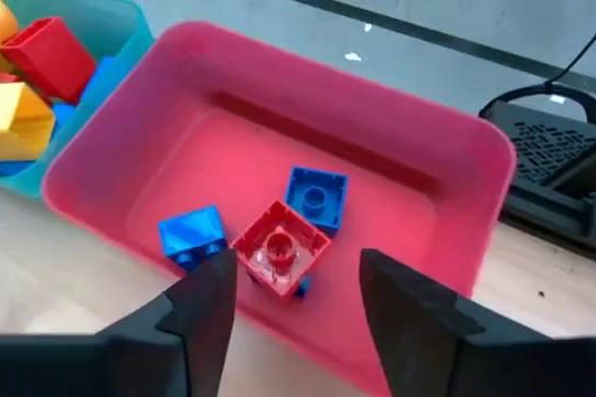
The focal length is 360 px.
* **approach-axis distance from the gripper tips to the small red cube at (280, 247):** 4.5 centimetres
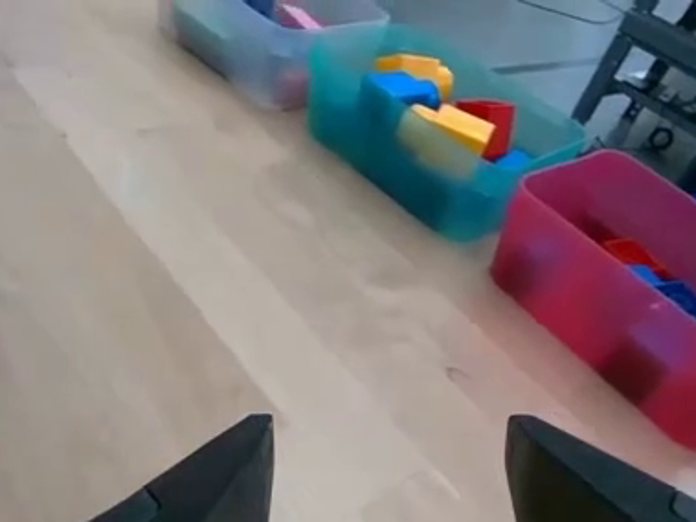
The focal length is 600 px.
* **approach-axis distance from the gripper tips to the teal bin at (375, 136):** 33.9 centimetres
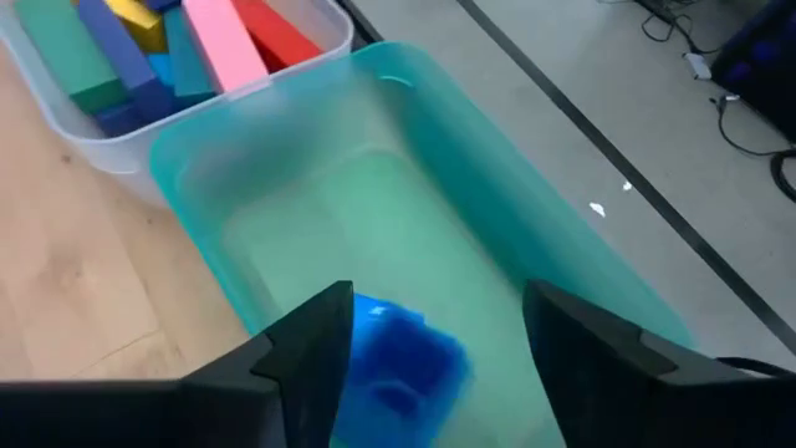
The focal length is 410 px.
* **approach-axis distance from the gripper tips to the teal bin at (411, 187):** 12.6 centimetres
